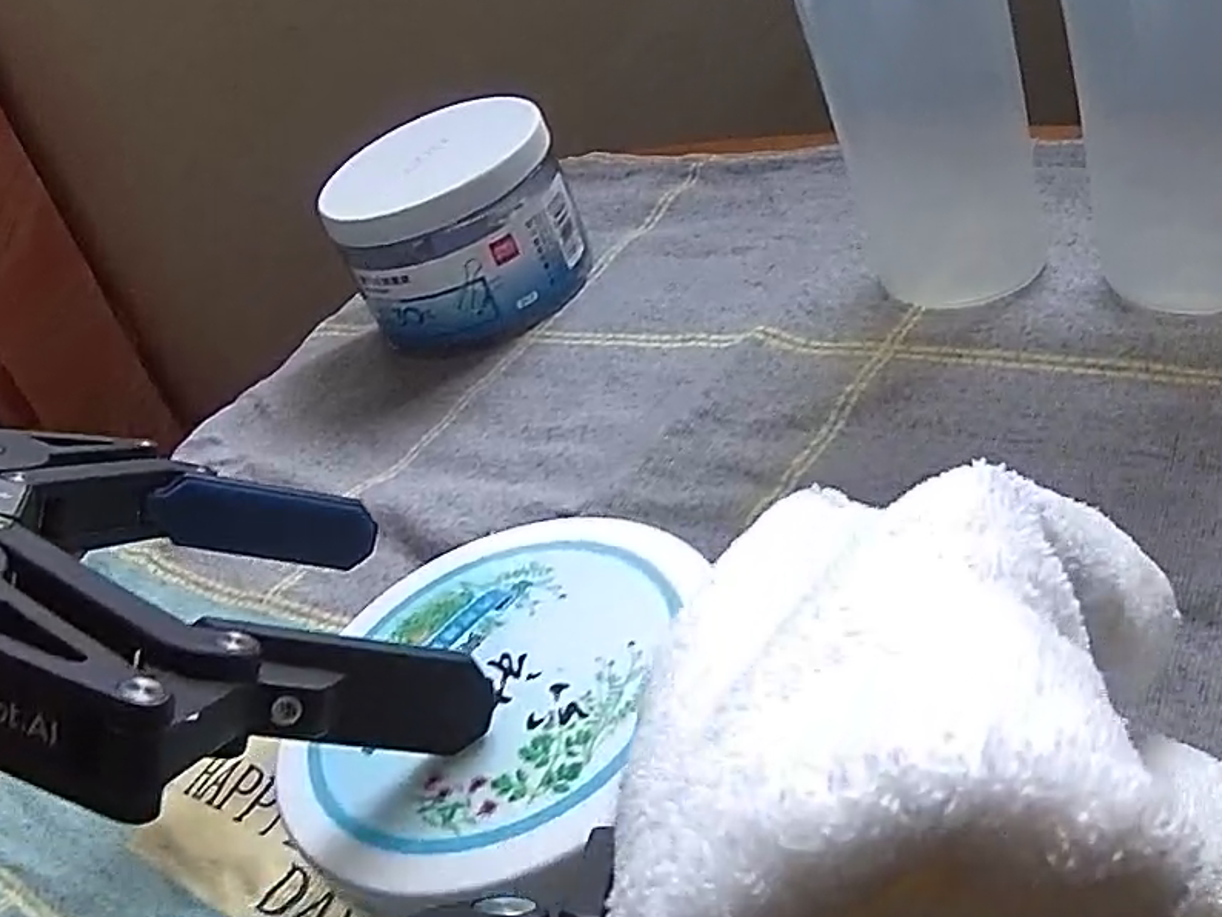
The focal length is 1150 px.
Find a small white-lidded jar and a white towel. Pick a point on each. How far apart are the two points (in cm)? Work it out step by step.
Small white-lidded jar: pixel (459, 228), depth ≈ 42.0 cm
White towel: pixel (894, 770), depth ≈ 8.3 cm
Difference across the image ≈ 18.5 cm
Depth difference = 42.0 - 8.3 = 33.7 cm
Distance = √(difference across the image² + depth difference²) = √(18.5² + 33.7²) = 38.4 cm
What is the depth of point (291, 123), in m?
0.960
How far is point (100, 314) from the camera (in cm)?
129.1
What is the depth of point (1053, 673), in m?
0.091
